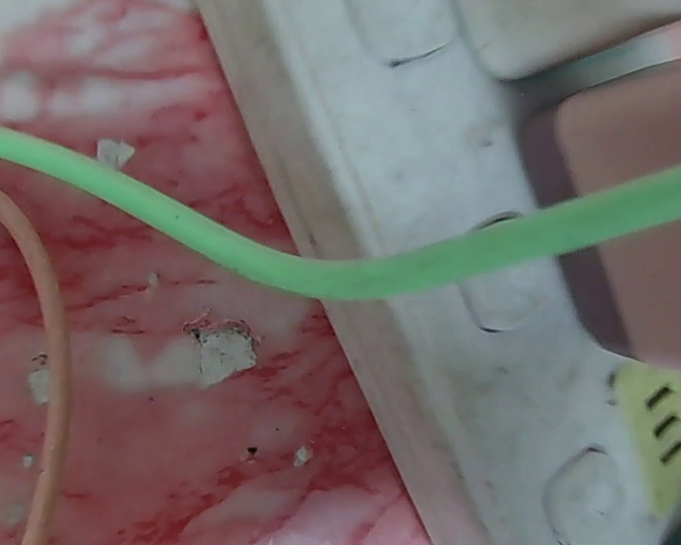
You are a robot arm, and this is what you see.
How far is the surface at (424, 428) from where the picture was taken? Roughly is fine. 4in
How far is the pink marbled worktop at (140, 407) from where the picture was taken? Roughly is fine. 4in
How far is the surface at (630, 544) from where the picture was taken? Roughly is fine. 4in
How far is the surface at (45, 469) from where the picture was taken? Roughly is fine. 4in
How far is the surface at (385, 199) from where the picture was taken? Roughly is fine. 4in
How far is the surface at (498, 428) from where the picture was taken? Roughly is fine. 4in
